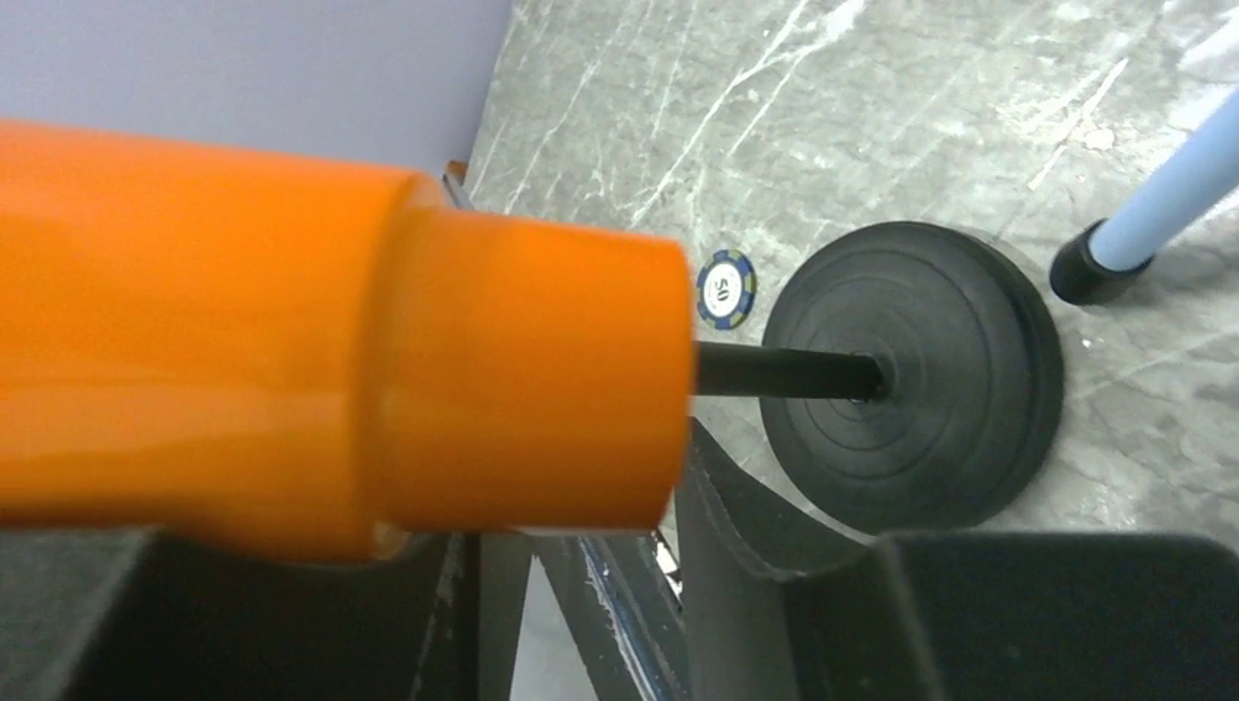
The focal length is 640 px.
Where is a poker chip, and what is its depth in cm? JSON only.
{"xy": [729, 276], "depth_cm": 31.2}
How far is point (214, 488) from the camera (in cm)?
6.3
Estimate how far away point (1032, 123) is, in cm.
20.2
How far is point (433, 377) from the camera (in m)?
0.068
